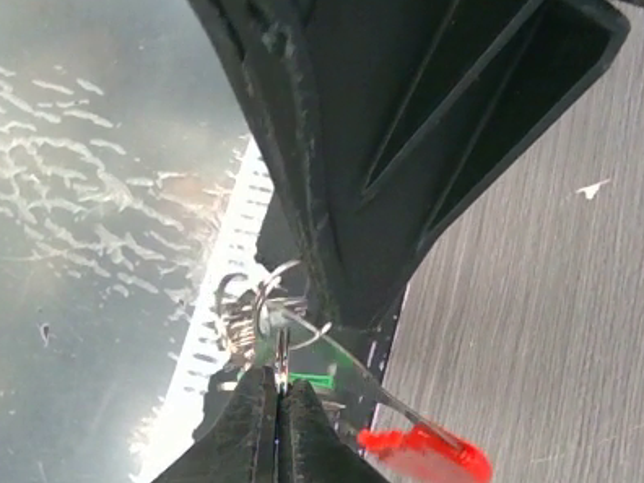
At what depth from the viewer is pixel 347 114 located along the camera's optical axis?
122 mm

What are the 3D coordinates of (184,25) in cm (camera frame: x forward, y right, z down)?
(53.4, -10.2, -15.9)

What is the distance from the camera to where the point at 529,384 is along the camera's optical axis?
0.424m

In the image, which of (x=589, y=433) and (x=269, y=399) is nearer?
(x=269, y=399)

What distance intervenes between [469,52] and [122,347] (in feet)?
1.228

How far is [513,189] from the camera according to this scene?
0.471m

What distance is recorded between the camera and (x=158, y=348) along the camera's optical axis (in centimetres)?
44.6

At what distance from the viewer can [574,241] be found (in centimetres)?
45.5

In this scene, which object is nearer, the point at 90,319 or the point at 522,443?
the point at 522,443

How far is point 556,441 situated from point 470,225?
0.476 feet

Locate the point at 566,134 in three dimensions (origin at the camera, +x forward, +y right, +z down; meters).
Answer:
(0.483, 0.162, -0.070)

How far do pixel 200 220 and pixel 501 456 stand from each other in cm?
24.4

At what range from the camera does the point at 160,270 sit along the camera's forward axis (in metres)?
0.465

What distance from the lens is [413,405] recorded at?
1.396 feet

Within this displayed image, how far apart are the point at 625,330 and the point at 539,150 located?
0.131 m

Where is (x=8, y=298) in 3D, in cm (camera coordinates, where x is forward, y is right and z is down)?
(46.6, -21.2, 3.9)

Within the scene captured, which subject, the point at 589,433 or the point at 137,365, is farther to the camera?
the point at 137,365

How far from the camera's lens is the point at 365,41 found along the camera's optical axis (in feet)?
0.379

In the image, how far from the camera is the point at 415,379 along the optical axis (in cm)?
43.0

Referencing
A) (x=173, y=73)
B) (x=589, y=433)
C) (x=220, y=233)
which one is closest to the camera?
(x=589, y=433)

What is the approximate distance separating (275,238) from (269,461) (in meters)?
0.374

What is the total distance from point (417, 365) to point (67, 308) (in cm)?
23.2

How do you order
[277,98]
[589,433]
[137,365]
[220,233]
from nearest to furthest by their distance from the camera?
[277,98] → [589,433] → [137,365] → [220,233]
